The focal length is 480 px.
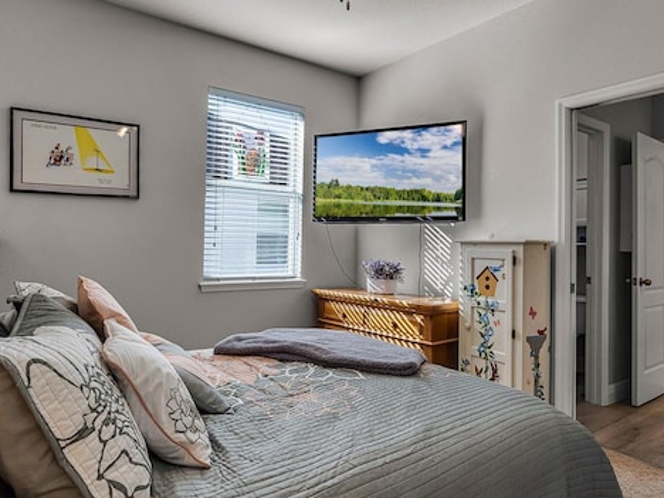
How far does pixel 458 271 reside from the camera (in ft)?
12.2

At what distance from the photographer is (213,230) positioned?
3.80 meters

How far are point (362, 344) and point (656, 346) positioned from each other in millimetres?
3013

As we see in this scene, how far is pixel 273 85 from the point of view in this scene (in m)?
4.08

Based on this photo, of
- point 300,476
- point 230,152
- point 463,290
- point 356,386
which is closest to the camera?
point 300,476

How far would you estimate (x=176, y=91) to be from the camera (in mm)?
3573

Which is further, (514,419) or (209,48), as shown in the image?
(209,48)

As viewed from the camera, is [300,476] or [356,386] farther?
[356,386]

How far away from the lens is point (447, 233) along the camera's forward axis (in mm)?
3840

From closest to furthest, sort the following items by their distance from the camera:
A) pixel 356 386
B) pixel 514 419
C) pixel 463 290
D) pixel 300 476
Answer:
pixel 300 476 → pixel 514 419 → pixel 356 386 → pixel 463 290

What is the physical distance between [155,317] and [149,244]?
20.4 inches

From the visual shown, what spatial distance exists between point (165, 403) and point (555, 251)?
2697 mm

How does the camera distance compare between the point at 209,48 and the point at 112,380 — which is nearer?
the point at 112,380

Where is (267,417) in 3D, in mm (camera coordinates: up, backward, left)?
(-492, -1396, 187)

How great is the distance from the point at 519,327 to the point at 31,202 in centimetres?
312

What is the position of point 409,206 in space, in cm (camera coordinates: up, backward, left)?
(33, -369, -60)

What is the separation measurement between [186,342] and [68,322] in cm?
234

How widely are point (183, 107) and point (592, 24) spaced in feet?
9.14

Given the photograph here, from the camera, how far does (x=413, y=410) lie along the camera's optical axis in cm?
140

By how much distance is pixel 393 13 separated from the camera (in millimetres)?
3391

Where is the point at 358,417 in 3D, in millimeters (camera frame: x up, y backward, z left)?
(-482, -1359, -75)

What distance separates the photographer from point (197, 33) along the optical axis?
3.67 m

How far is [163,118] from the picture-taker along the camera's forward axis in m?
3.52
